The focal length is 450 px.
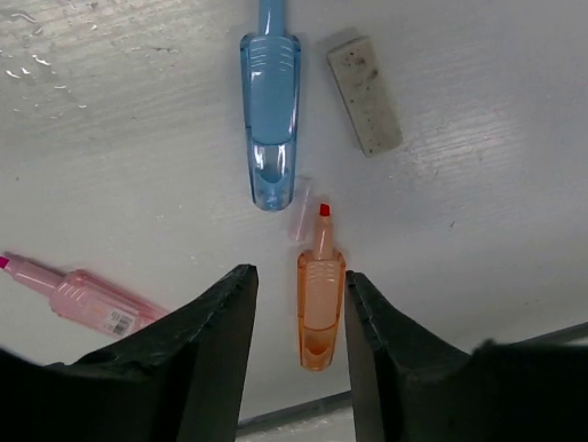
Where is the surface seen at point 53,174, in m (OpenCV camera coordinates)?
(-0.116, -0.022, 0.221)

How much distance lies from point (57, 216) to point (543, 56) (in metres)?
0.257

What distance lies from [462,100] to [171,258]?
6.87 inches

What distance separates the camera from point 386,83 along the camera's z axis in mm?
217

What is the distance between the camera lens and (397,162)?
236 mm

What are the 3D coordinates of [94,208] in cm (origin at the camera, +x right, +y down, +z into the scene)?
(-10.0, -0.6, 23.1)

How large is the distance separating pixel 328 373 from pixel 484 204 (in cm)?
14.9

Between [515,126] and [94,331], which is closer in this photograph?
[515,126]

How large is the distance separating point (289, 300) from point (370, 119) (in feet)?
0.384

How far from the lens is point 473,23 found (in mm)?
208

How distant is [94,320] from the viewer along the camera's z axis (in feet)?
0.812

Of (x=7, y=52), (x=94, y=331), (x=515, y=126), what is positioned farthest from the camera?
(x=94, y=331)

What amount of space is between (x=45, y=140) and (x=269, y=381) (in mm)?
194

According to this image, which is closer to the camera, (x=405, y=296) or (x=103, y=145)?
(x=103, y=145)

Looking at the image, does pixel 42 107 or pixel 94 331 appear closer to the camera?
pixel 42 107

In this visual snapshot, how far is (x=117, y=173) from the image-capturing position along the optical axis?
0.736 ft

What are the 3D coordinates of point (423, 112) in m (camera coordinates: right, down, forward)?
(0.066, -0.055, 0.225)

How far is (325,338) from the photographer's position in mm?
271

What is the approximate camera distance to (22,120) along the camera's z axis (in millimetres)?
209

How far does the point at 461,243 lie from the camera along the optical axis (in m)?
0.263

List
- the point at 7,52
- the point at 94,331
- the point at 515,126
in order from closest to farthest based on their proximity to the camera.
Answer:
the point at 7,52 < the point at 515,126 < the point at 94,331

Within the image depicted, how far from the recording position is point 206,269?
253mm

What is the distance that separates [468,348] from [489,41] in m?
0.199
